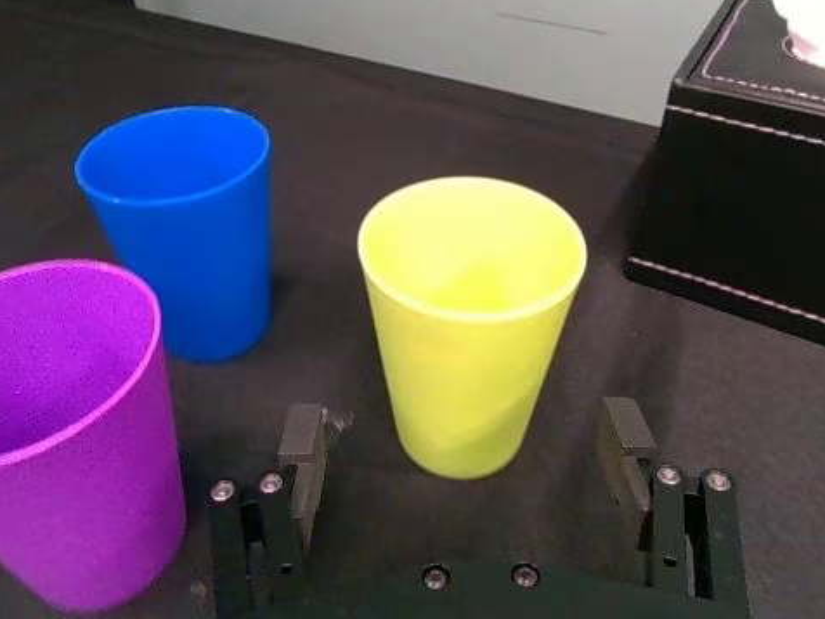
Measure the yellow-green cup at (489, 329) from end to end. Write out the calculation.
Real size ≈ 9.0 cm
Endpoints: (457, 178), (515, 452)
Size in the image = sqrt((515 - 457)^2 + (452 - 178)^2) = 280 px
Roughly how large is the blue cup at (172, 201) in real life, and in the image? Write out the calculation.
Real size ≈ 9.2 cm
Endpoints: (171, 108), (175, 354)
Size in the image = sqrt((175 - 171)^2 + (354 - 108)^2) = 246 px
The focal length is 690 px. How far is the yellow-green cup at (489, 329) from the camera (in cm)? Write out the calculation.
Distance from the camera = focal length * real size / size in the image = 690 * 9.0 / 280 = 22.2 cm
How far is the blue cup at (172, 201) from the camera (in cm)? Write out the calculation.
Distance from the camera = focal length * real size / size in the image = 690 * 9.2 / 246 = 25.8 cm
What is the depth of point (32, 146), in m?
0.392
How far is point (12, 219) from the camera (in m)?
0.335
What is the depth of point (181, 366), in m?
0.259
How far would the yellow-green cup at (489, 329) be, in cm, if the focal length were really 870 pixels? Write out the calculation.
Distance from the camera = focal length * real size / size in the image = 870 * 9.0 / 280 = 28.0 cm
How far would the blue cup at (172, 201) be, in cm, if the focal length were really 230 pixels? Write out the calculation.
Distance from the camera = focal length * real size / size in the image = 230 * 9.2 / 246 = 8.6 cm
